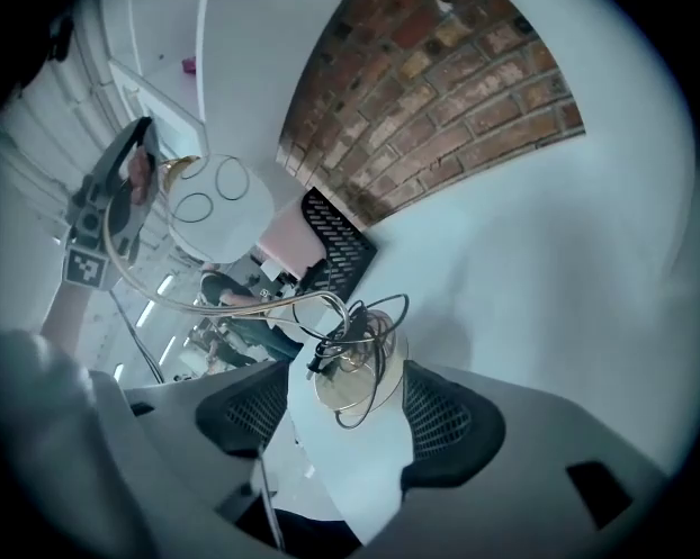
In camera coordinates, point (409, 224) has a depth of 46.4 centimeters.
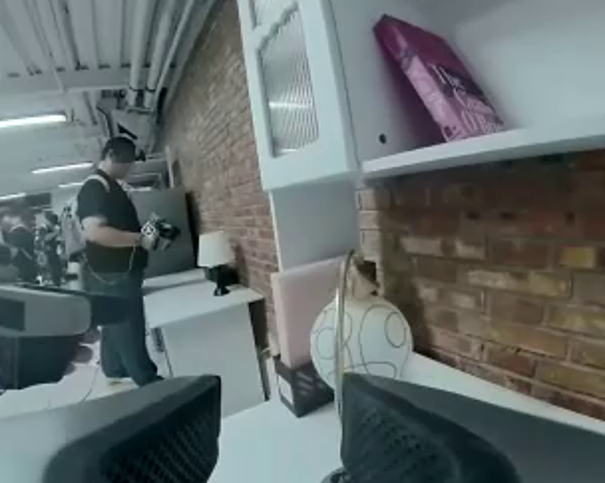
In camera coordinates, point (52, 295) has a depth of 16.1 centimeters.
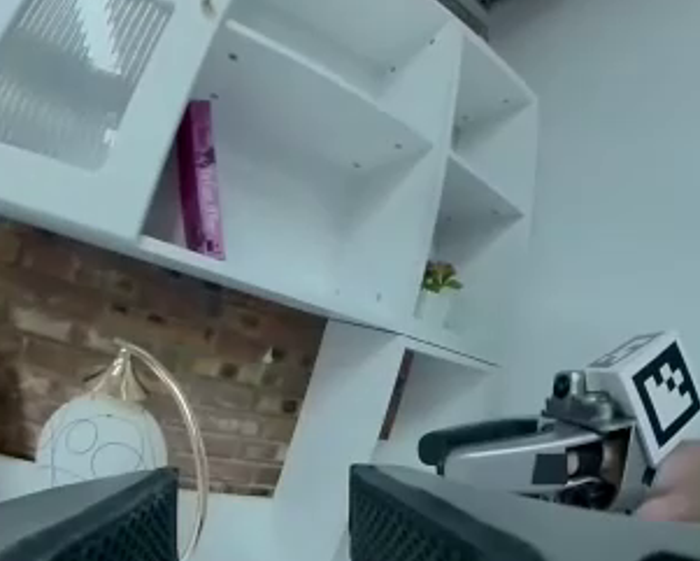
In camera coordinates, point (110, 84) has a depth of 31.2 centimeters.
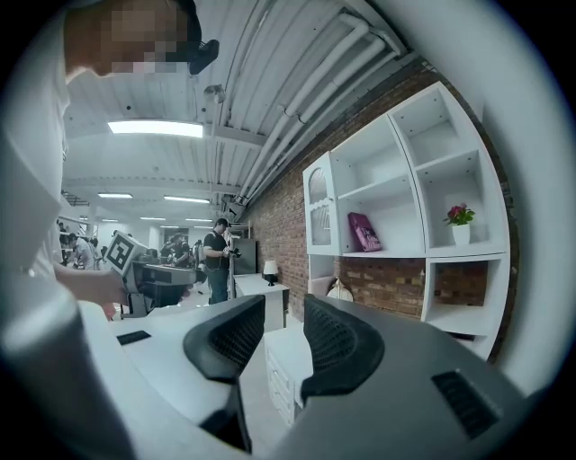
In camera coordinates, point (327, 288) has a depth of 90.9 centimeters.
